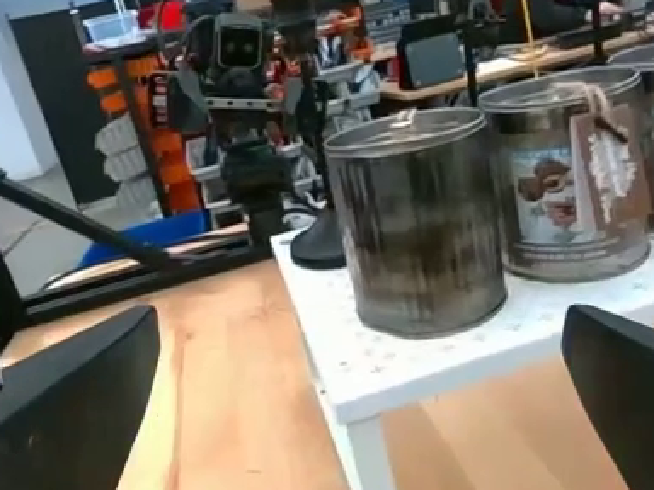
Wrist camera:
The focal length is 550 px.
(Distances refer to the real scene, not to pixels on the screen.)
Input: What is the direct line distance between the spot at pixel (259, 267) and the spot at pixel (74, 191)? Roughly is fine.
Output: Around 389 centimeters.
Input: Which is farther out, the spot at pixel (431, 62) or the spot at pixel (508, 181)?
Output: The spot at pixel (431, 62) is the more distant one.
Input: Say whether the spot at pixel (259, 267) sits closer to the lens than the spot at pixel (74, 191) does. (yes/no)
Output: yes
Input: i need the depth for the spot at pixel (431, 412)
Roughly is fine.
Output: Roughly 41 centimeters from the viewpoint.
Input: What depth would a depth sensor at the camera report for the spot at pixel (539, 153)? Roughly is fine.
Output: The spot at pixel (539, 153) sits about 27 centimeters away.
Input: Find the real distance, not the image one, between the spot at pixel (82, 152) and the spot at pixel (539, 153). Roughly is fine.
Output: ~428 centimeters
